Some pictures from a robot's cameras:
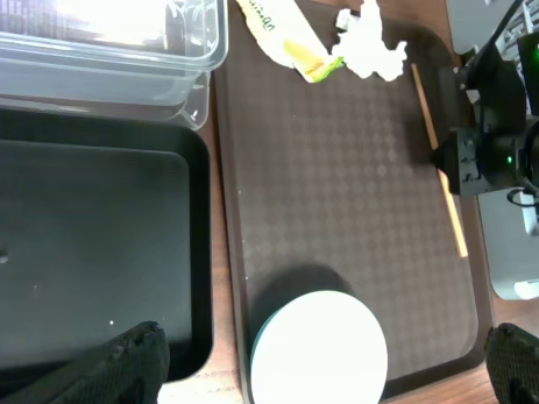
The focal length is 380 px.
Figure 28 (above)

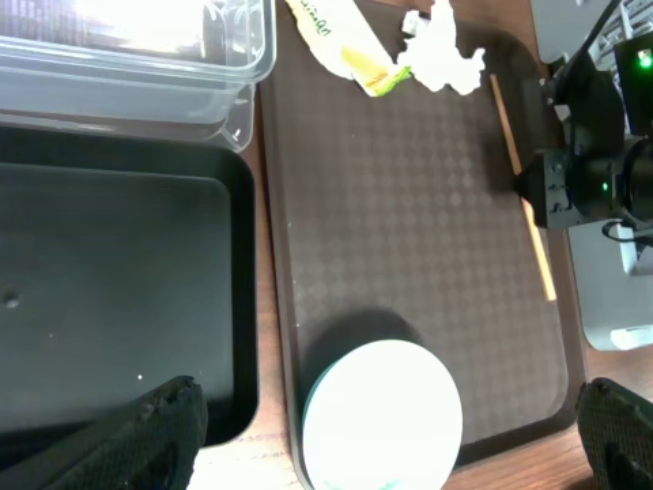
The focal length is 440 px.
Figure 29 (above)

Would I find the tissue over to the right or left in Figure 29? right
